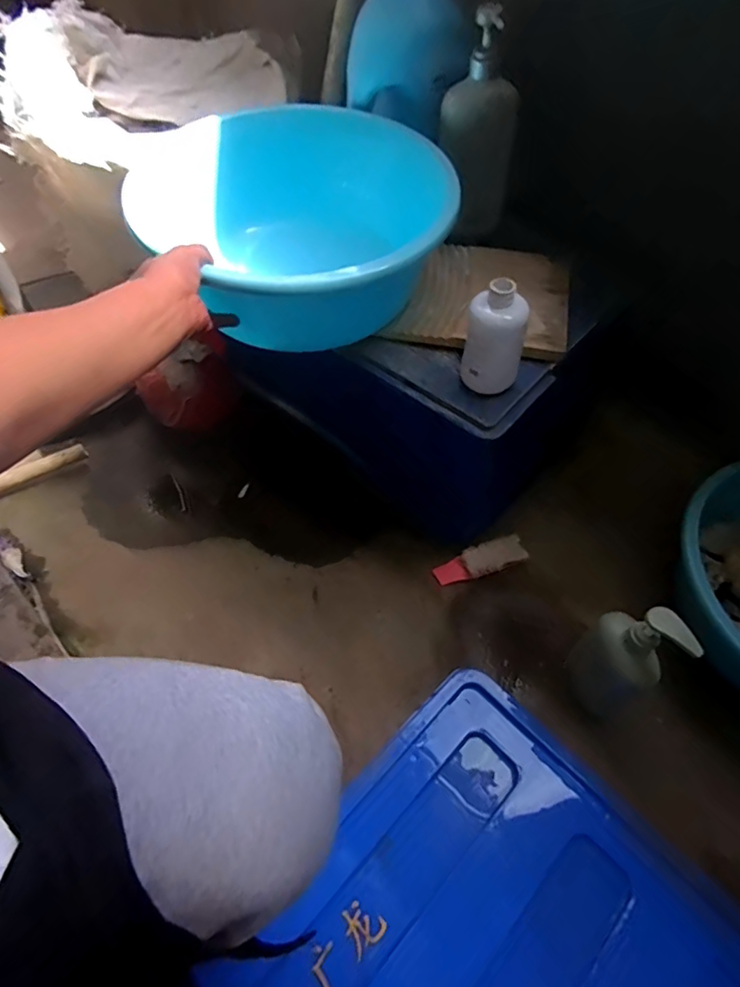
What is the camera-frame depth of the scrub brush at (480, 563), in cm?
78.4
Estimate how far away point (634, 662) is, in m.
0.59
